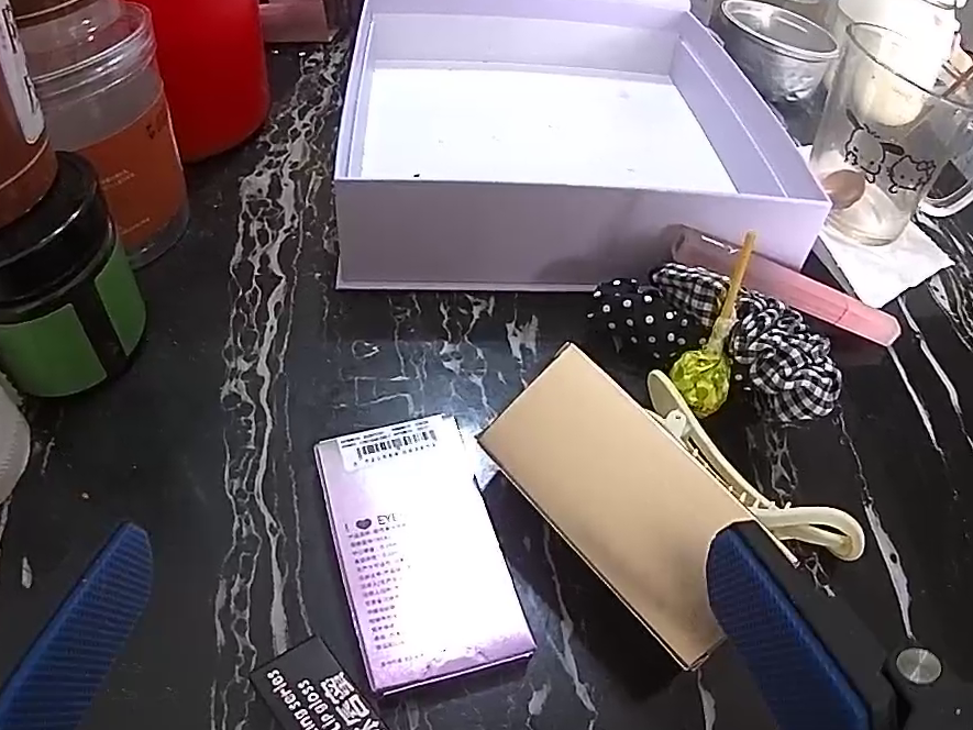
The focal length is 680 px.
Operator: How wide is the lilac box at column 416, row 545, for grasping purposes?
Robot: Approximately 5 cm
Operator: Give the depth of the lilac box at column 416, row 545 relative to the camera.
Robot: Approximately 20 cm
